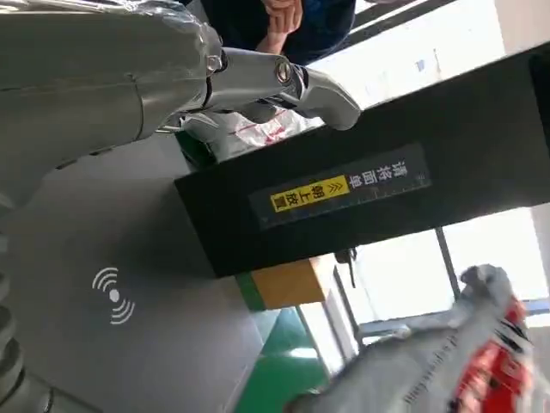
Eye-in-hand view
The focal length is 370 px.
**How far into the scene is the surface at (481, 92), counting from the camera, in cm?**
36.9 cm

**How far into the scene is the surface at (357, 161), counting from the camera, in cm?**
42.6 cm

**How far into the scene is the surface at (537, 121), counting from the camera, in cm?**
36.1 cm

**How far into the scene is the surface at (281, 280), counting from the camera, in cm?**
69.6 cm

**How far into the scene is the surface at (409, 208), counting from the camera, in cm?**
42.7 cm

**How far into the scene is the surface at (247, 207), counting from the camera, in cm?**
48.7 cm

